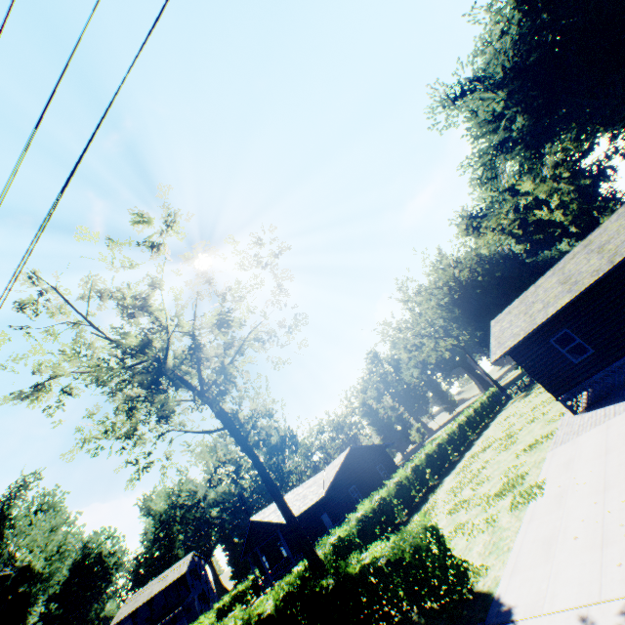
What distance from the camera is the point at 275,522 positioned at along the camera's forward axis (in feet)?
87.3

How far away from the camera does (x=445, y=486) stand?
22500 millimetres

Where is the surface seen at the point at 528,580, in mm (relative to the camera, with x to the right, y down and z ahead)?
(5270, 6531, 7613)

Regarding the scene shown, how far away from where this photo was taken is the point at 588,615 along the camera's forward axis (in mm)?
5660

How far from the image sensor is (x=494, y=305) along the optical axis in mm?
42312

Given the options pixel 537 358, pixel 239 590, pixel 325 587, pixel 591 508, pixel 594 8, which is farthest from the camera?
pixel 239 590

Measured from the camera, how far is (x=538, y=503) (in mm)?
10742

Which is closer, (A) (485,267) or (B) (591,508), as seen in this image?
(B) (591,508)

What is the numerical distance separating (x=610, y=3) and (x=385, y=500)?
4475 cm

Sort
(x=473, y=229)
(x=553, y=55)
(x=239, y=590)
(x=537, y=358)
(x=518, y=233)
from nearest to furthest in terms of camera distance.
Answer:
(x=537, y=358), (x=553, y=55), (x=239, y=590), (x=518, y=233), (x=473, y=229)

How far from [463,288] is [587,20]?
90.6 feet

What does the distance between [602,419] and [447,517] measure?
8.54 metres

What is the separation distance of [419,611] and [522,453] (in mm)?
11158

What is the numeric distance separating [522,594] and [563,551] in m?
1.49

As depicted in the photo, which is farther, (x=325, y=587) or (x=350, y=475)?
(x=350, y=475)

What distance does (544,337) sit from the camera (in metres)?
17.2

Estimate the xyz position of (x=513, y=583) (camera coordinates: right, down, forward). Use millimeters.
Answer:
(5085, 6866, 7918)

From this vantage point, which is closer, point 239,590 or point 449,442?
point 449,442

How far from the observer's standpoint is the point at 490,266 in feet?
145

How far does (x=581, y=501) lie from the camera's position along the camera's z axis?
357 inches

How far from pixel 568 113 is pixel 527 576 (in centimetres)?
4149

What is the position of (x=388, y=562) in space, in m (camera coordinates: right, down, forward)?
(2.27, 7.53, 9.39)

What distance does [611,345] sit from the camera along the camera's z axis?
1535 centimetres
